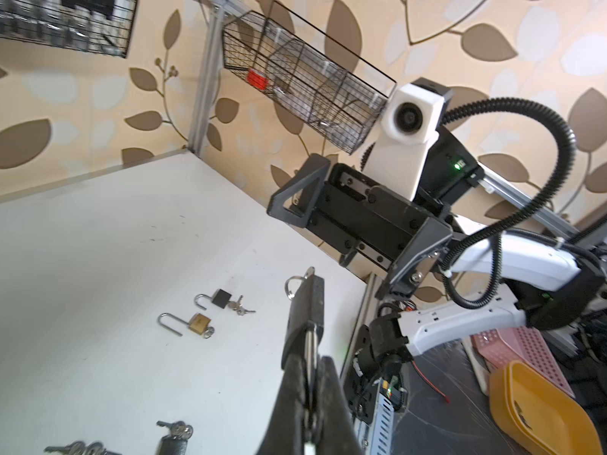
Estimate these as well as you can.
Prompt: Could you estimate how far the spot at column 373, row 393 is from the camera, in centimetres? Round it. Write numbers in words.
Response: fifty-two centimetres

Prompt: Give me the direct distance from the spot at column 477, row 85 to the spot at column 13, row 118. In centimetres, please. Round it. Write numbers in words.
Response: ninety centimetres

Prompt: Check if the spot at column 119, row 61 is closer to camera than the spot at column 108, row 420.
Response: no

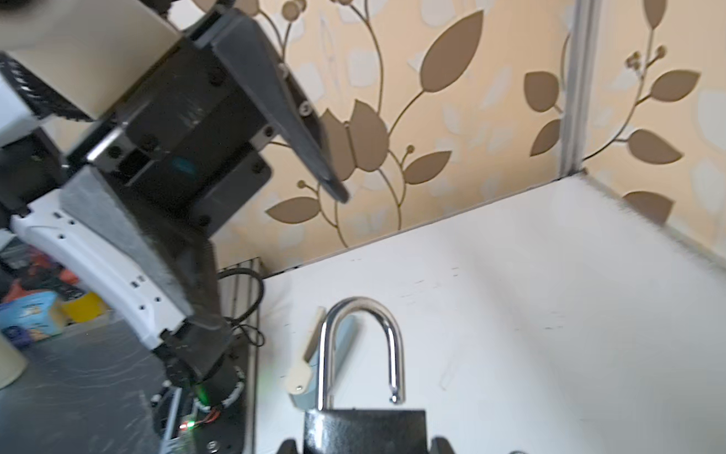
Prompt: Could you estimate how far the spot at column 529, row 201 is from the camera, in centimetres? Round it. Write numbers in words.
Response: seventy-seven centimetres

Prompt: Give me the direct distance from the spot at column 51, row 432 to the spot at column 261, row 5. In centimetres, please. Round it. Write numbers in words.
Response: seventy centimetres

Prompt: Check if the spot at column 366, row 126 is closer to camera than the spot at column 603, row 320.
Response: no

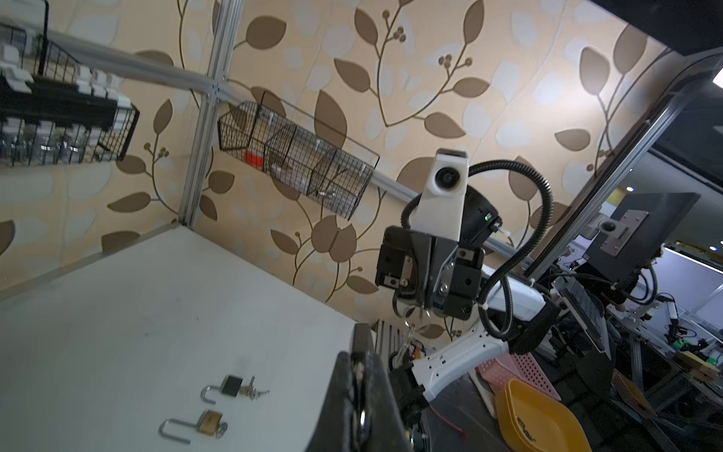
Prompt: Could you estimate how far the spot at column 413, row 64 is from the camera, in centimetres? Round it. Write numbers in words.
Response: sixty-three centimetres

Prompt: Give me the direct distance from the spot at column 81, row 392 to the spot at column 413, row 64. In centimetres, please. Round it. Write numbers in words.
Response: eighty-eight centimetres

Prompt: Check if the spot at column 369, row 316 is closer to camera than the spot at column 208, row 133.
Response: no

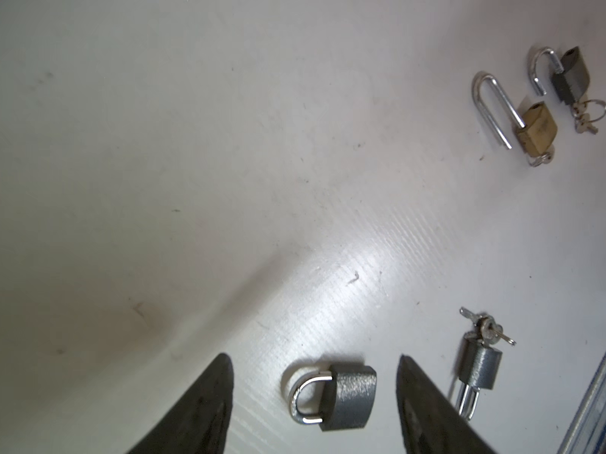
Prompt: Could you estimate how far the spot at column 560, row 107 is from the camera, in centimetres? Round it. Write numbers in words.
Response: twenty-one centimetres

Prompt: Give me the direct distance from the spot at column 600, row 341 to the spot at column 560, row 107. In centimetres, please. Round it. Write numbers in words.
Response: twenty-five centimetres

